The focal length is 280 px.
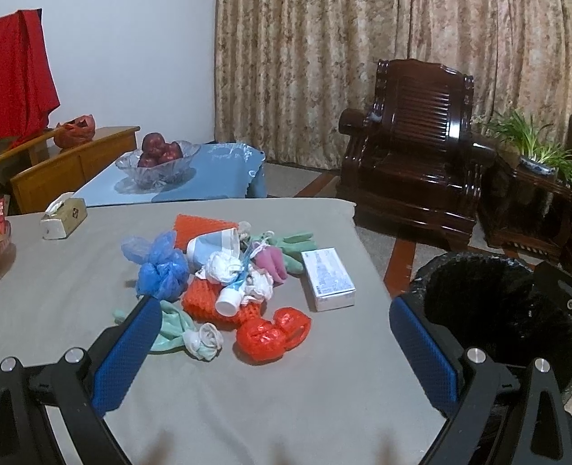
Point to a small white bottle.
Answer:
(227,302)

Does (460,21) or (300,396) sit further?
(460,21)

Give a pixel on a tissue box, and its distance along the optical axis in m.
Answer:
(63, 215), 0.493 m

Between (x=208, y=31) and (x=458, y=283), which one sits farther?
(x=208, y=31)

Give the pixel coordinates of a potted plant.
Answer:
(540, 152)

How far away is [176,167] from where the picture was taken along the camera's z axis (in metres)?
0.69

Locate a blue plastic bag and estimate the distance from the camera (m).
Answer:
(159, 264), 0.352 m

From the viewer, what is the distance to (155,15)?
1472 mm

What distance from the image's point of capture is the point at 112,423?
0.665ft

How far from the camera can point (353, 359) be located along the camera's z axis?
301mm

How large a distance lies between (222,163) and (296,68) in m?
1.60

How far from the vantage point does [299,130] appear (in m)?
2.27

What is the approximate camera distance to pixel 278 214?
0.60 metres

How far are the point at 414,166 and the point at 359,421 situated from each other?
56.94 inches

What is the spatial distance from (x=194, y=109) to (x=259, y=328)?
2441 millimetres

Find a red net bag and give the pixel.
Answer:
[270,332]

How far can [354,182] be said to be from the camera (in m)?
1.41

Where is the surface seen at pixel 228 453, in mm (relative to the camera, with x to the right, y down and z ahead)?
(-53, 215, 200)

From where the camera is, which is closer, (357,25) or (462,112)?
(462,112)

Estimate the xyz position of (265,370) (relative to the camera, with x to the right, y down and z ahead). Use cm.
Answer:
(-2.3, 15.9, 28.9)

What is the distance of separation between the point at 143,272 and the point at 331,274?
265 mm

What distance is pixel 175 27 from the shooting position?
5.557 ft

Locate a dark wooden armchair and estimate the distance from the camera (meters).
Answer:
(413, 157), 1.572 meters
